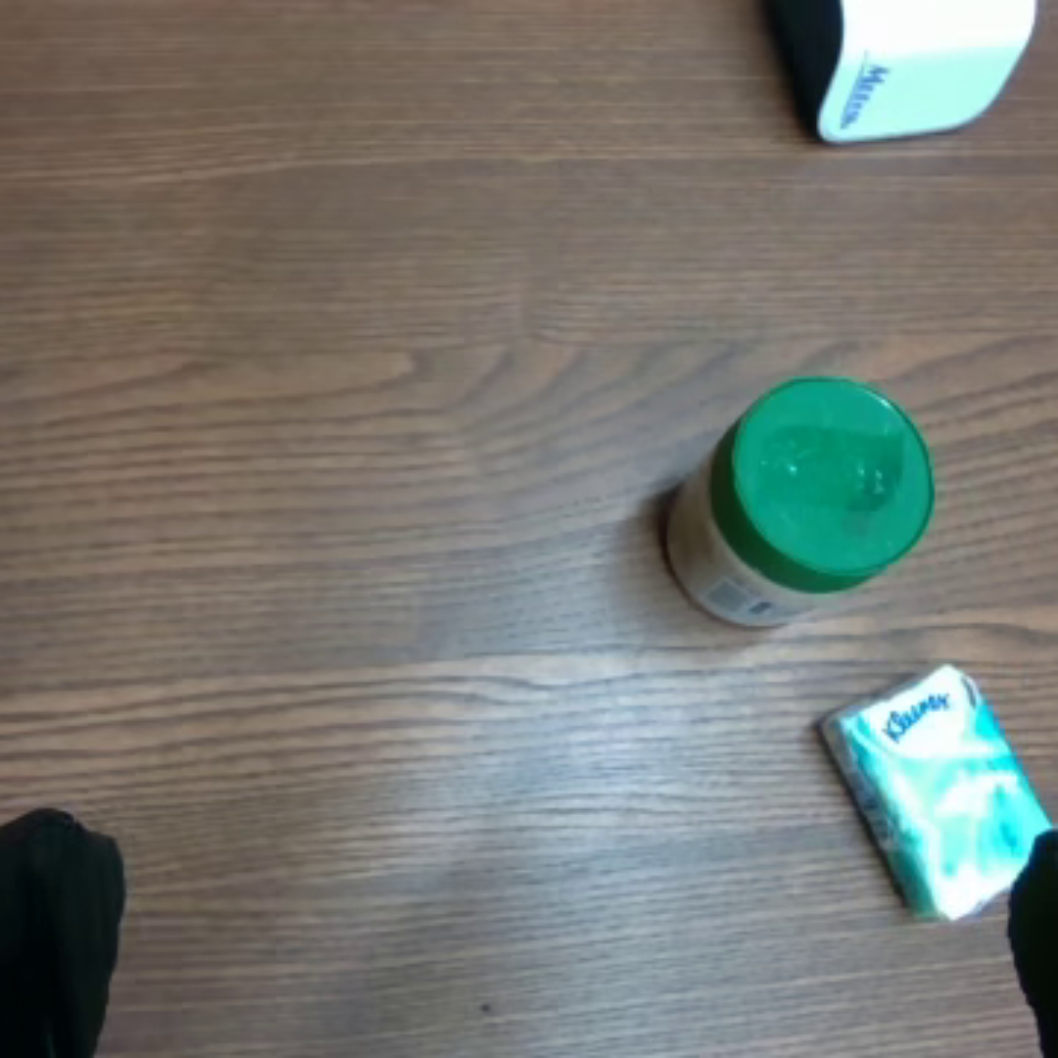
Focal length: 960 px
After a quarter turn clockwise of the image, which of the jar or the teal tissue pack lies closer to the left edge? the teal tissue pack
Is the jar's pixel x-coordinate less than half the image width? no
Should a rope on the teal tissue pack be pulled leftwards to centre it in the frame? yes
